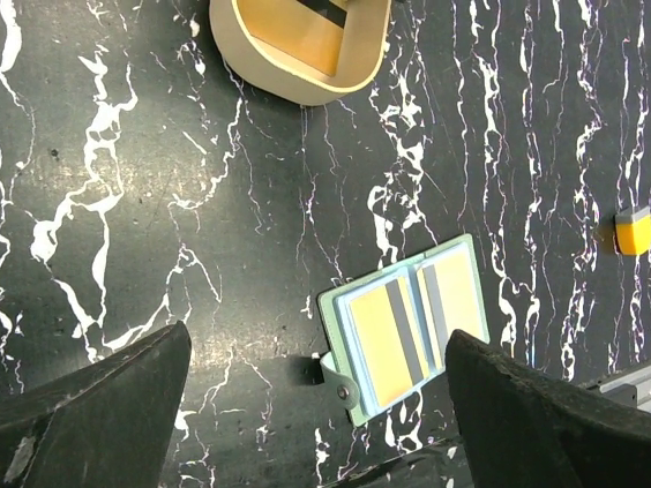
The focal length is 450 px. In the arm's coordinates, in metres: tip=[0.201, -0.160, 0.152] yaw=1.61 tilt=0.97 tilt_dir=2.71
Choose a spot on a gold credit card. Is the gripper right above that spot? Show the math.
Gold credit card: pixel (304, 29)
Spot straight below the gripper: (188, 303)
Error right in the picture ≈ 0.074 m
Error up in the picture ≈ 0.175 m
Picture right, in the arm's axes = (cos(yaw), sin(yaw)) = (cos(1.61), sin(1.61)) = (-0.039, 0.999)
Picture up, in the arm's axes = (-sin(yaw), cos(yaw)) = (-0.999, -0.039)
Move = error right · picture right + error up · picture up = 0.074 · (-0.039, 0.999) + 0.175 · (-0.999, -0.039) = (-0.178, 0.067) m
New position = tip + move = (0.201, -0.160) + (-0.178, 0.067) = (0.023, -0.093) m
Distance to move = √((-0.178)² + 0.067²) = 0.190 m
Lined up (within 0.02 m)? 0.190 ≥ 0.02, so no
